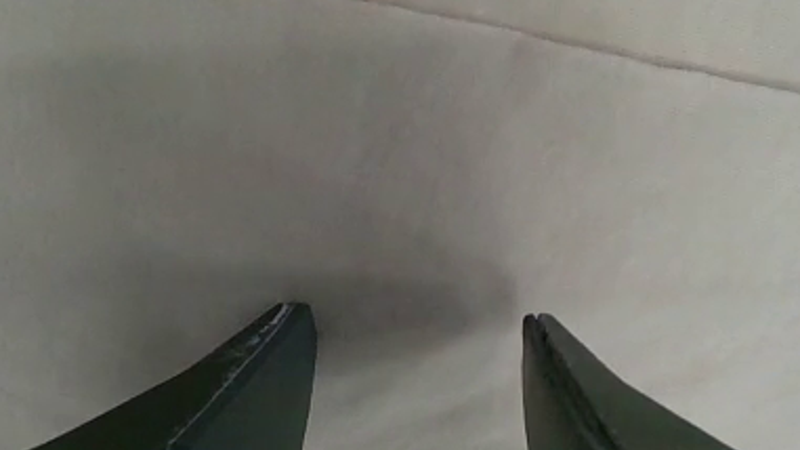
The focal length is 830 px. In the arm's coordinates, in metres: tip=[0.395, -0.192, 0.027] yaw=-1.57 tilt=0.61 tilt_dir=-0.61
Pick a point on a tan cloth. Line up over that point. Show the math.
Tan cloth: pixel (64, 150)
Where the gripper would land: (388, 294)
Offset right in the picture ≈ -0.053 m
Offset up in the picture ≈ 0.035 m
Picture right, in the arm's axes = (cos(yaw), sin(yaw)) = (cos(-1.57), sin(-1.57)) = (0.001, -1.000)
Picture up, in the arm's axes = (-sin(yaw), cos(yaw)) = (1.000, 0.001)
Move = offset right · picture right + offset up · picture up = -0.053 · (0.001, -1.000) + 0.035 · (1.000, 0.001) = (0.035, 0.053) m
Goal = tip + move = (0.395, -0.192) + (0.035, 0.053) = (0.430, -0.139) m
Distance to move = √(0.035² + 0.053²) = 0.064 m
Lined up before moving (within 0.02 m)? 0.064 ≥ 0.02, so no
